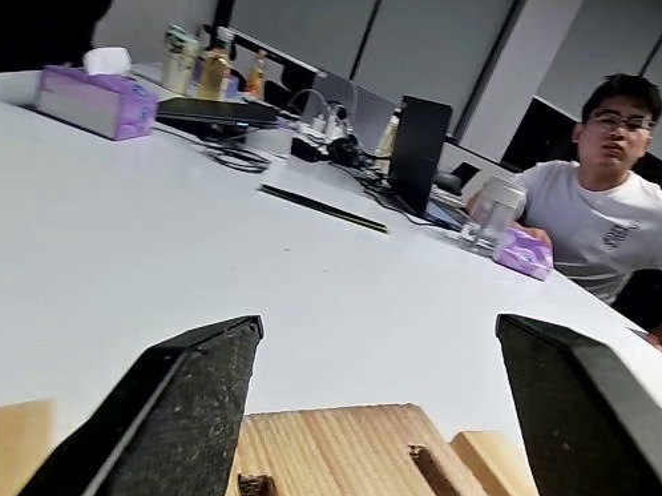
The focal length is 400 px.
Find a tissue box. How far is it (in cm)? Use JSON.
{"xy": [110, 107], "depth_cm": 47.9}
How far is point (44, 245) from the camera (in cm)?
26.0
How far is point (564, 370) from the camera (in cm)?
6.9
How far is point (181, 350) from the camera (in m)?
0.066
